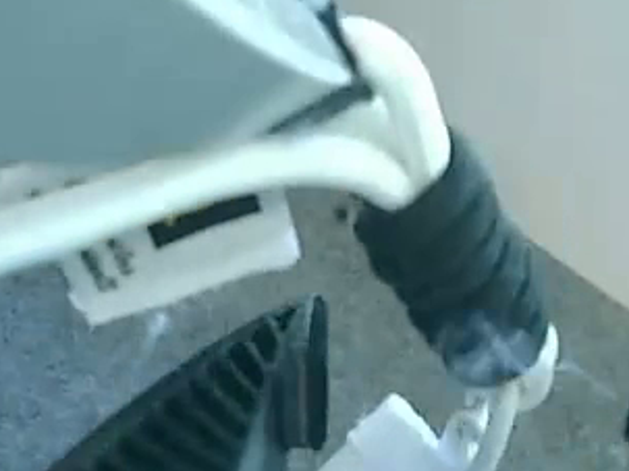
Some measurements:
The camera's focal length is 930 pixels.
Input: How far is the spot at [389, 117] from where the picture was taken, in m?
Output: 0.085 metres
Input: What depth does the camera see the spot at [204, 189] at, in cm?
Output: 7.9 centimetres
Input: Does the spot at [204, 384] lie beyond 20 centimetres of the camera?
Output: no
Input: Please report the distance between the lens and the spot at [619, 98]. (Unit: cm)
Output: 42.6 centimetres
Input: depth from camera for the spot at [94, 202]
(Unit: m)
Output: 0.075 metres
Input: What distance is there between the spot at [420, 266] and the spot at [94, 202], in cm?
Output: 3.6 centimetres
